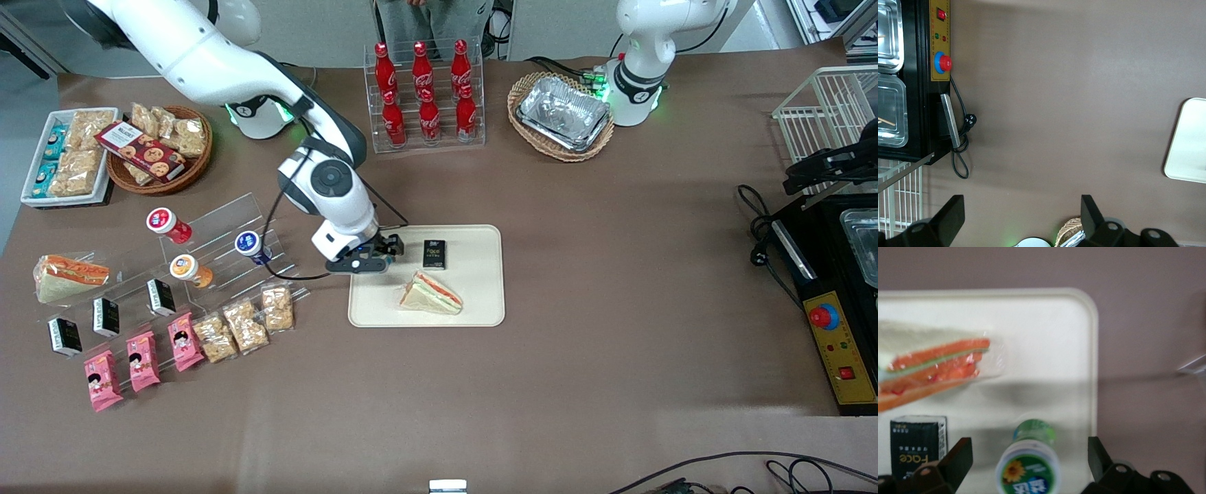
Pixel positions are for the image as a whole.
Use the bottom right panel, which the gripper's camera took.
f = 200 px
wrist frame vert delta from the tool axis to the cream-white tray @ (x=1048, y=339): Up: 0.08 m.
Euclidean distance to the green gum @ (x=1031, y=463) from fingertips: 0.02 m.
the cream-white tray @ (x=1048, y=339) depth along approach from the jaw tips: 0.09 m.
